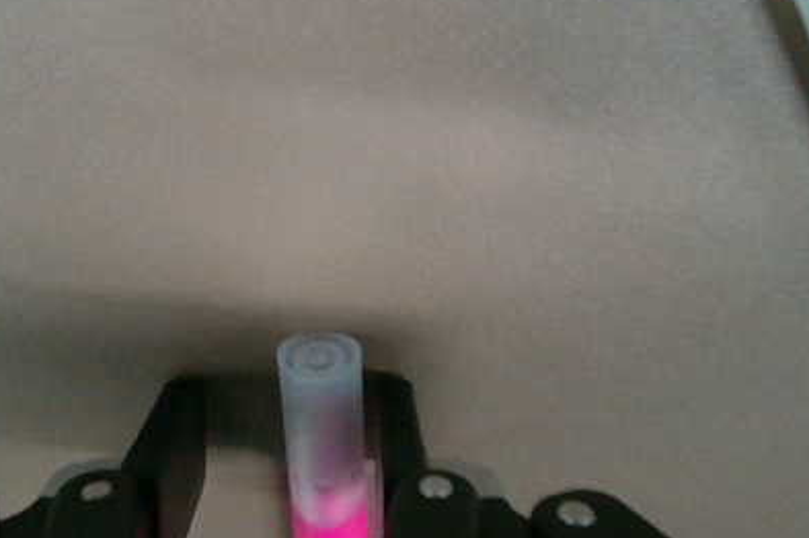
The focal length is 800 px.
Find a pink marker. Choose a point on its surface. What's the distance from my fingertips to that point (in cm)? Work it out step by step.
Where the fingertips would meet: at (290, 459), depth: about 16.4 cm
Pink marker: at (319, 364), depth: about 14.3 cm
Ahead = object depth - fingertip depth = 14.3 - 16.4 = -2.1 cm
Right of the fingertips: about 0.7 cm
Down from the fingertips: about -2.5 cm
Distance = sqrt(ahead^2 + right^2 + down^2) = sqrt((-2.1)^2 + 0.7^2 + (-2.5)^2) = 3.3 cm
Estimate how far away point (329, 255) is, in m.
0.144
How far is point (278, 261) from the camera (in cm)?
14.5
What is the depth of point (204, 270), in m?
0.145
